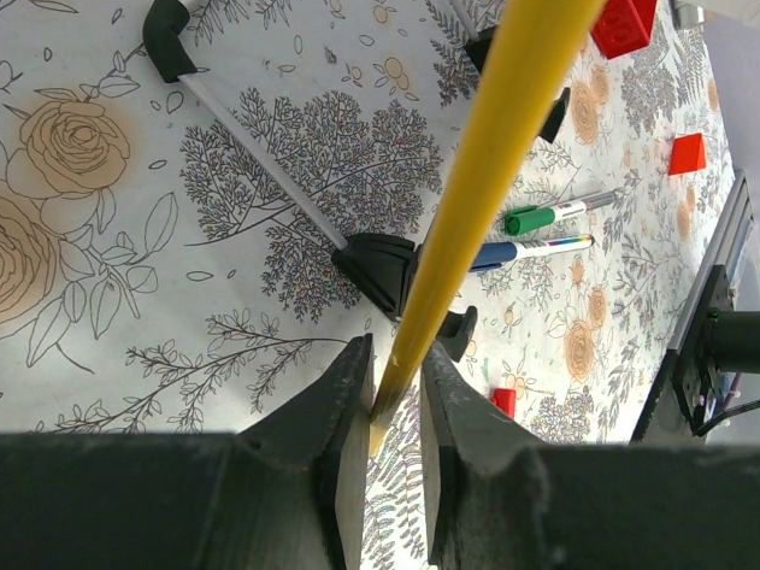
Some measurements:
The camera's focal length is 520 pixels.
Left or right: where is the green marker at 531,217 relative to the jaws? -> right
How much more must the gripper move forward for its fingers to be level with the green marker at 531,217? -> 14.2 cm
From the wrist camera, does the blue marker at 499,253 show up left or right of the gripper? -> right
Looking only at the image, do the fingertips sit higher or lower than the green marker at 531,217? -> lower
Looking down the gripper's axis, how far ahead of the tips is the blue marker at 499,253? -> 10.8 cm
